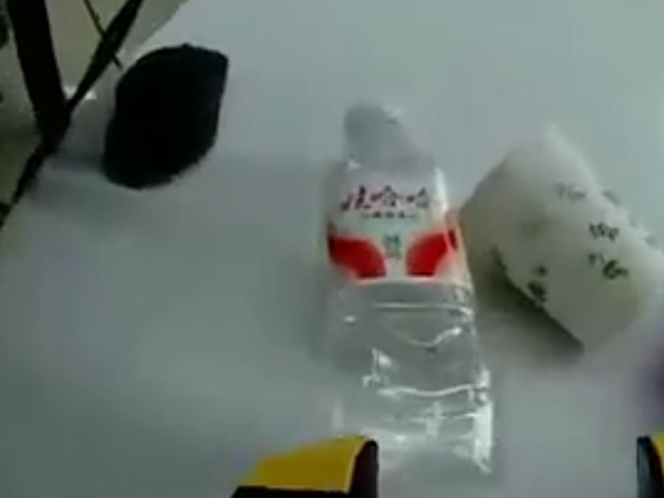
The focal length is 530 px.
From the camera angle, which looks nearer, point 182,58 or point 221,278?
point 221,278

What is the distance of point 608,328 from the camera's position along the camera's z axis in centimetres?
18.5

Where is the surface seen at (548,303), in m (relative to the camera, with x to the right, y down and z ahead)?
(0.084, 0.022, 0.193)

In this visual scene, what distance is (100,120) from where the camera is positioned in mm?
279

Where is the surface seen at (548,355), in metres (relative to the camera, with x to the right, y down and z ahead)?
(0.091, 0.047, 0.209)

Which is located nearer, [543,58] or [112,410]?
[112,410]

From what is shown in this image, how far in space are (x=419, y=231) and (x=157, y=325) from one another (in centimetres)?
11.6

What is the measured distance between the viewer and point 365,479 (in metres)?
0.097

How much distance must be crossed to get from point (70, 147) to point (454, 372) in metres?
0.234

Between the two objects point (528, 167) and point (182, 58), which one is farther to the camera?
point (182, 58)

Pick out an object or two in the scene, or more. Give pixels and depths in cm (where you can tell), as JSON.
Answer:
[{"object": "clear plastic bottle", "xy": [400, 313]}, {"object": "tipped paper cup", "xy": [568, 263], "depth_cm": 17.9}]

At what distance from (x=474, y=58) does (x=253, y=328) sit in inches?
10.24

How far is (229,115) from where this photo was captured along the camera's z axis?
11.40 inches

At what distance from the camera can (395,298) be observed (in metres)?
0.167

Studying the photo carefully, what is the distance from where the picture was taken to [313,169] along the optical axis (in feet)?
0.878

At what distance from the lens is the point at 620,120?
1.072 ft

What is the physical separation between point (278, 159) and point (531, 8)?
0.315m

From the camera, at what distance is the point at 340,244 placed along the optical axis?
181 mm
